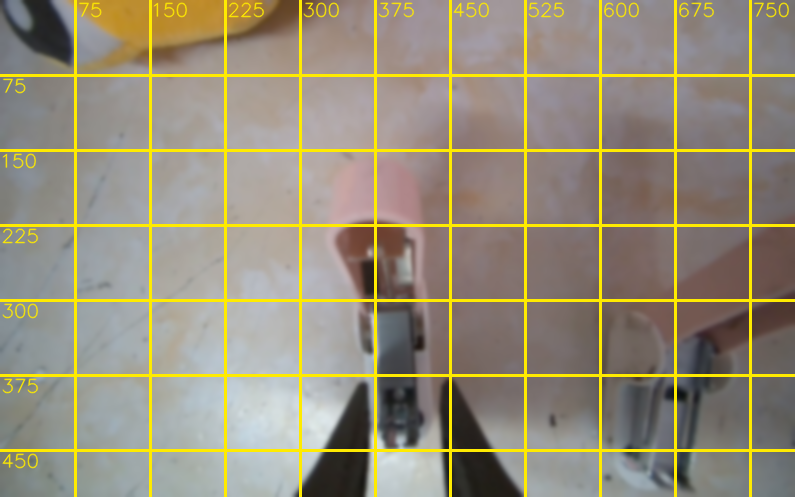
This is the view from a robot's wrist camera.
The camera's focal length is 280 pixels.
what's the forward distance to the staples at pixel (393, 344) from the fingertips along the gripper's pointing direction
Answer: 0.6 inches
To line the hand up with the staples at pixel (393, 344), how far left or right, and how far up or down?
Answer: Left 0.1 inches / up 0.4 inches
